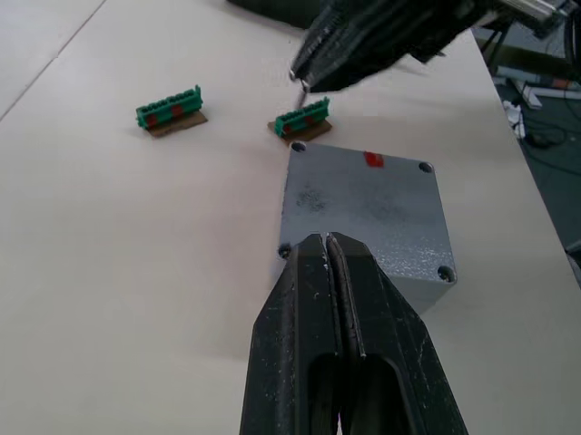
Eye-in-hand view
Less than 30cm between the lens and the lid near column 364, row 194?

Yes

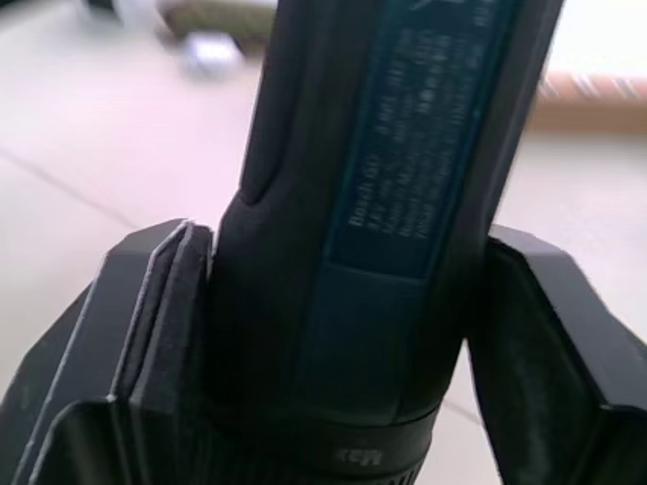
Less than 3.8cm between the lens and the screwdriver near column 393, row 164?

No

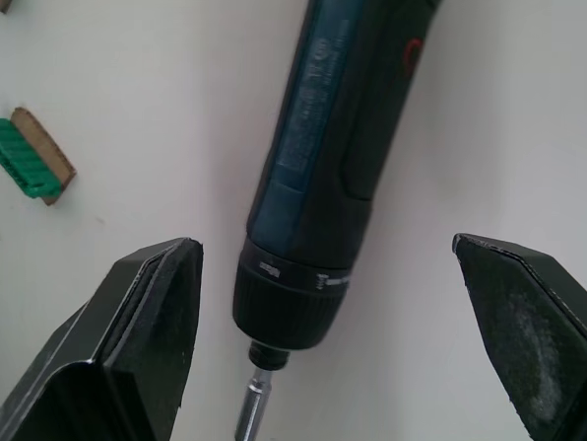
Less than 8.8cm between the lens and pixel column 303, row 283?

No

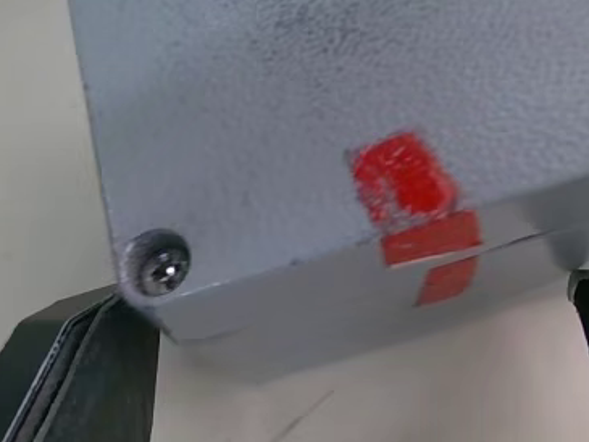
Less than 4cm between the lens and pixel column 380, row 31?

No

